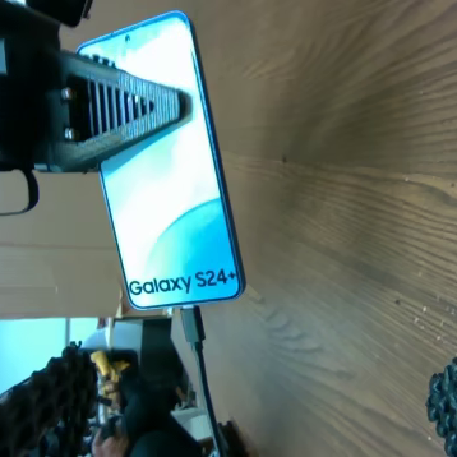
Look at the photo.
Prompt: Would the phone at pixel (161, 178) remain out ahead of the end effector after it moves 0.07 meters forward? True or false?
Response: True.

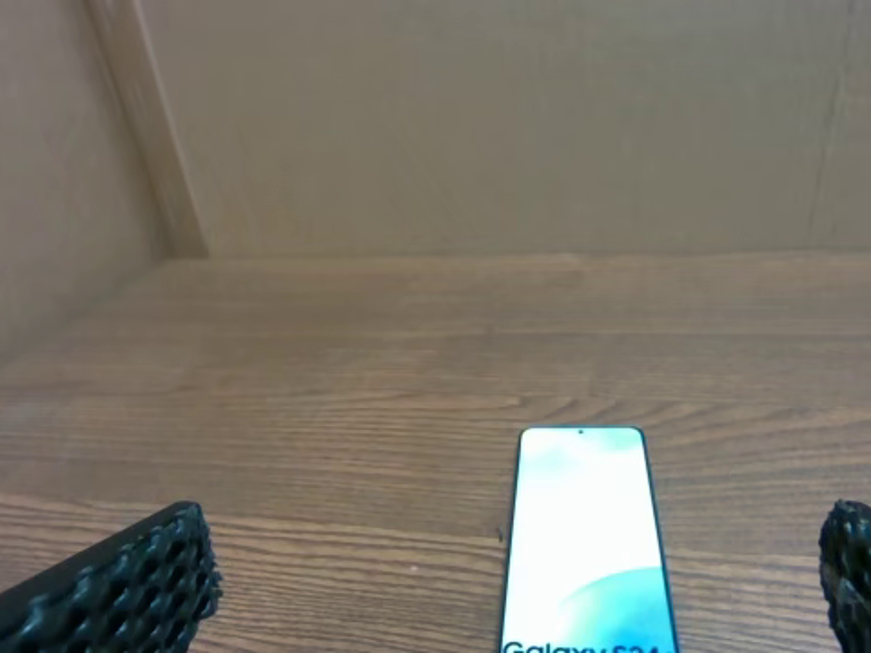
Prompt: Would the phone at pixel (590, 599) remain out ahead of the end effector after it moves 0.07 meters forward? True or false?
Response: True.

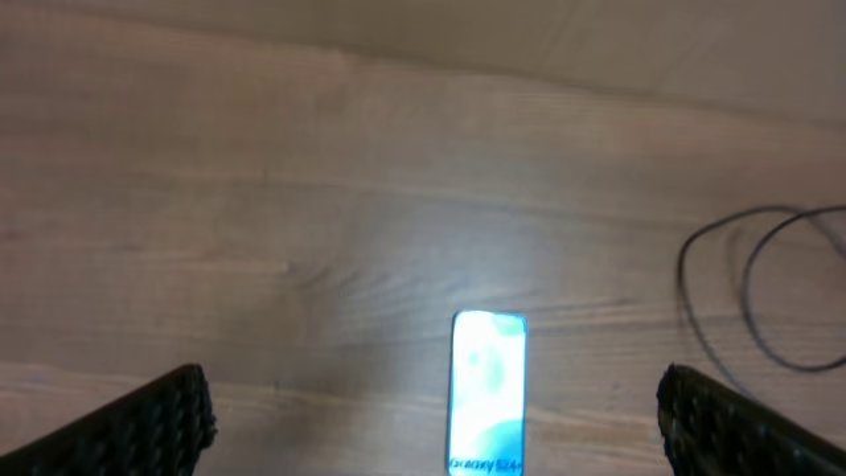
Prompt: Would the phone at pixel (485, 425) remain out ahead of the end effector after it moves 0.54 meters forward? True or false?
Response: False.

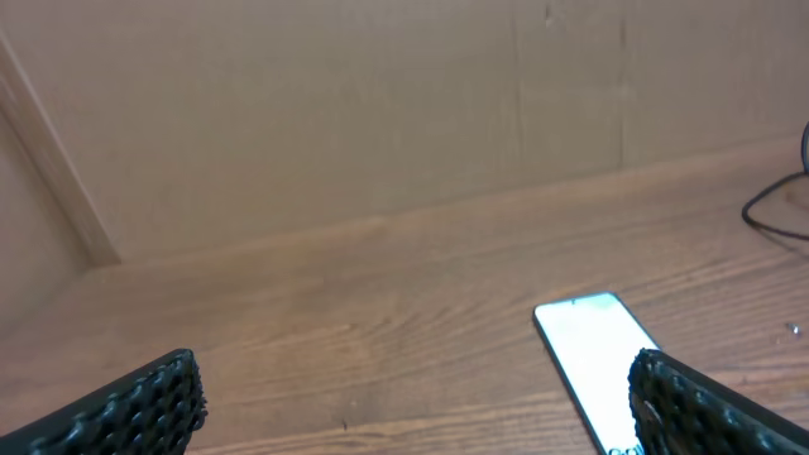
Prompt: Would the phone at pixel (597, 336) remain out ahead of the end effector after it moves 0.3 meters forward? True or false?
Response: False.

